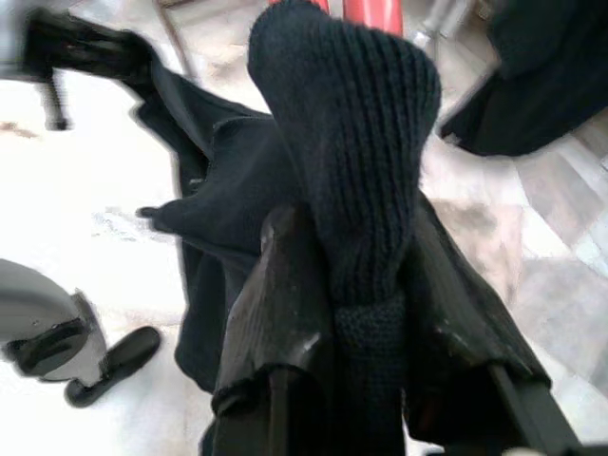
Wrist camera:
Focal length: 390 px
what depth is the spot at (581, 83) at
About 0.819 meters.
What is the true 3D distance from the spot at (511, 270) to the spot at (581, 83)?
About 0.470 meters.
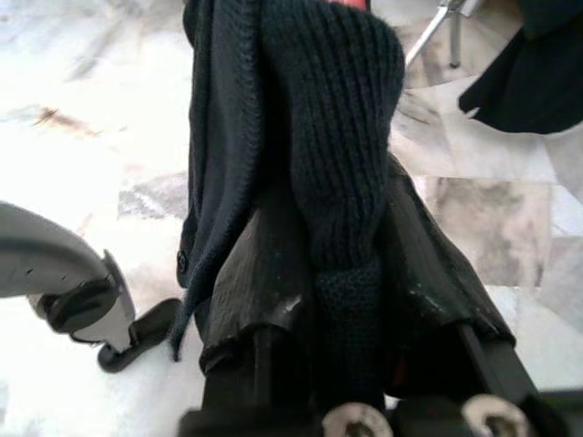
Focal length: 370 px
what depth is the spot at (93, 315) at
About 0.425 meters.
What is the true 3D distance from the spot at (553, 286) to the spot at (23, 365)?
About 1.212 meters.
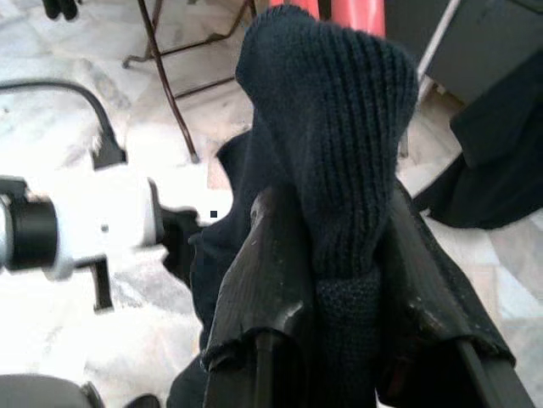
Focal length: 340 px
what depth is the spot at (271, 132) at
About 0.082 meters.
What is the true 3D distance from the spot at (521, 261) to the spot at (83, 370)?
About 1.280 meters.
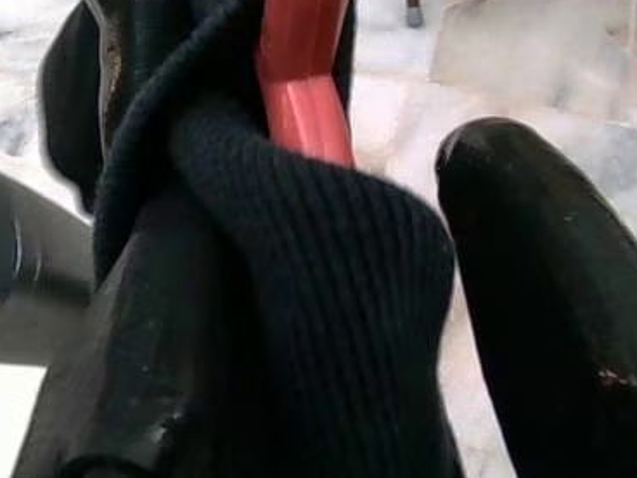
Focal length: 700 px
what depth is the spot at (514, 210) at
About 0.073 meters.
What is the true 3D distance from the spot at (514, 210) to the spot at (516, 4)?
About 1.229 meters.
